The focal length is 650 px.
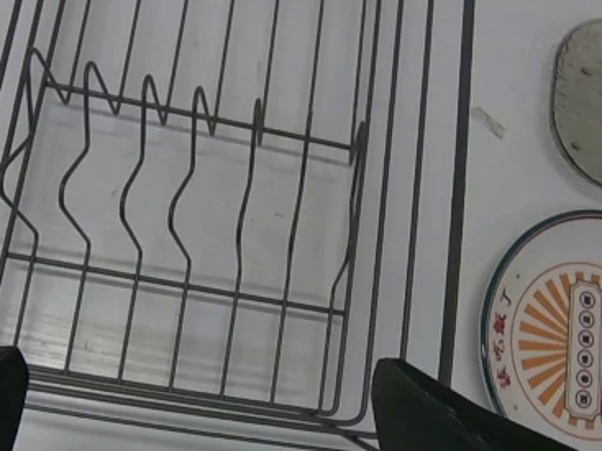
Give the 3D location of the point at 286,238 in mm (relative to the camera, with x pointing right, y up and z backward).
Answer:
(-11, -9, -428)

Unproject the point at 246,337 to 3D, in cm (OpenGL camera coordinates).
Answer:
(-3.4, -7.0, -40.2)

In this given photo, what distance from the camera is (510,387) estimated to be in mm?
446

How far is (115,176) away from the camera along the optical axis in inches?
15.92

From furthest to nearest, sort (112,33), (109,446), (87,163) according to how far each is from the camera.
1. (112,33)
2. (87,163)
3. (109,446)

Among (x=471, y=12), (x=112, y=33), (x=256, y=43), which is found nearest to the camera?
(x=112, y=33)

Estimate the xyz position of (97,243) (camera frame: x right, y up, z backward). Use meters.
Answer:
(-0.126, -0.011, -0.388)

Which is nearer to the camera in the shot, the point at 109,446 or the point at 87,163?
the point at 109,446

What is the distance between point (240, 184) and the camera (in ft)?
1.407

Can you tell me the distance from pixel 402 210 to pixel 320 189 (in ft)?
0.198

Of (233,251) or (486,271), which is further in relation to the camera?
(486,271)

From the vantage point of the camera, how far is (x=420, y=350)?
1.429 ft

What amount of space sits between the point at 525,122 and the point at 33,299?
0.375 meters

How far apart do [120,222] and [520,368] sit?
287 millimetres

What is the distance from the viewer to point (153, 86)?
1.384 ft

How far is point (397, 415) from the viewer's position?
12.7cm

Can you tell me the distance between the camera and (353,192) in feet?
1.481

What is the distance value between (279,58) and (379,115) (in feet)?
0.267

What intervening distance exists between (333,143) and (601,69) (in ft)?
0.783

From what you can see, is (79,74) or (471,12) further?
(471,12)

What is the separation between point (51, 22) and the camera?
419 mm

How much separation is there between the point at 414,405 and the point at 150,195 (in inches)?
12.49

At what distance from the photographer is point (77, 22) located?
0.425m
